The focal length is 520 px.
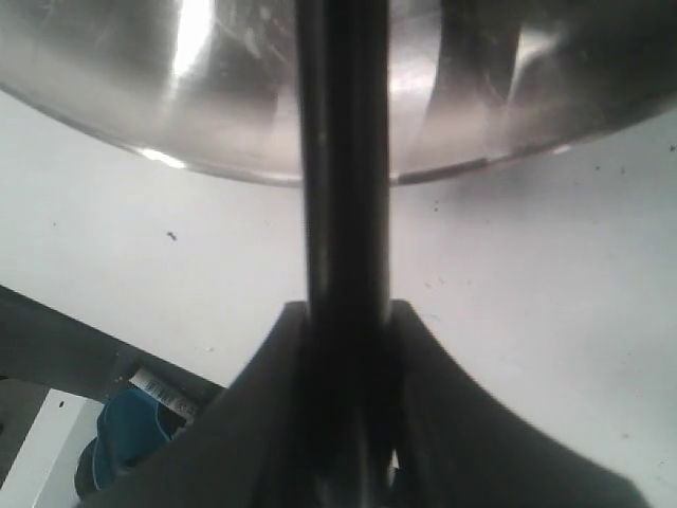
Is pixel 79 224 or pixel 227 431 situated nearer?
pixel 227 431

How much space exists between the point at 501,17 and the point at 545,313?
8.0cm

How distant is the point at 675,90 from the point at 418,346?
2.68 inches

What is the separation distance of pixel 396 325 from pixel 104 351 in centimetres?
35.7

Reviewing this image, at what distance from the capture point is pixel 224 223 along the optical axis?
0.525ft

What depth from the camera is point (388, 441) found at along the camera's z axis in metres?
0.101

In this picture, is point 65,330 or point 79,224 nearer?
point 79,224

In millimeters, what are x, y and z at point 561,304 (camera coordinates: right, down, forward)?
(59, 19, 139)

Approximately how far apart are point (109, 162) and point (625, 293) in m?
0.149

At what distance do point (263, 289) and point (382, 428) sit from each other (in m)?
0.081

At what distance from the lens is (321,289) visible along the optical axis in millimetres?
96

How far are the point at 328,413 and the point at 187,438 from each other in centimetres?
3.5

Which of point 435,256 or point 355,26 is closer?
point 355,26

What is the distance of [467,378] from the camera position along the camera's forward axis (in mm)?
83

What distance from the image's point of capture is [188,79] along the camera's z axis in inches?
5.15

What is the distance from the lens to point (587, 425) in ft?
0.533

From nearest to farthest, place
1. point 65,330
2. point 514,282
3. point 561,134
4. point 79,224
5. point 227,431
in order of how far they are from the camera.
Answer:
1. point 227,431
2. point 561,134
3. point 514,282
4. point 79,224
5. point 65,330

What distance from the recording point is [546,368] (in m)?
0.154

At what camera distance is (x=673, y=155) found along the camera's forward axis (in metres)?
0.108

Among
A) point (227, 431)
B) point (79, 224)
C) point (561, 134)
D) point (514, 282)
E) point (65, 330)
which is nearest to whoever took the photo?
point (227, 431)

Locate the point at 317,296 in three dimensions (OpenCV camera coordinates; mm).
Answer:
(-4, 12, 97)

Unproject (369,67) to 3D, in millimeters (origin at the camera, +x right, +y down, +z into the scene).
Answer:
(5, -27, 86)

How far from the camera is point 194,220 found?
16.3 cm
